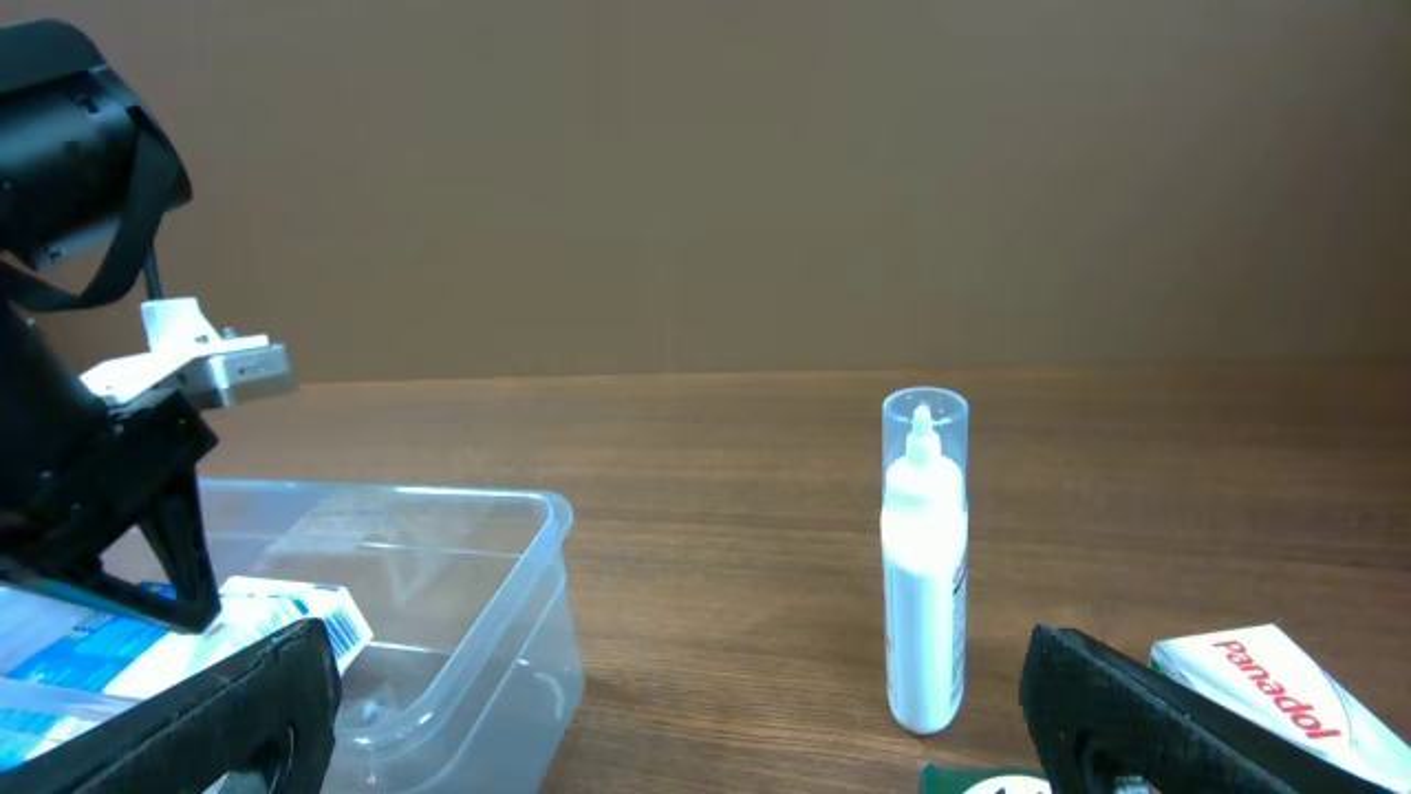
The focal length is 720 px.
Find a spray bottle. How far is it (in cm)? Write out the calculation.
Location: (922, 411)
Endpoints: (885, 561), (964, 561)
Apparent size = 964 - 885 = 79 px
Physical size ≈ 2.8 cm
Distance = focal length × physical size / apparent size = 720 × 2.8 / 79 = 25.5 cm
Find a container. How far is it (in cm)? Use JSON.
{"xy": [464, 682], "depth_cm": 22.2}
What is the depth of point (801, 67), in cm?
53.1
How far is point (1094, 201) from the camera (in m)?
0.528
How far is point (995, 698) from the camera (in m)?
0.306
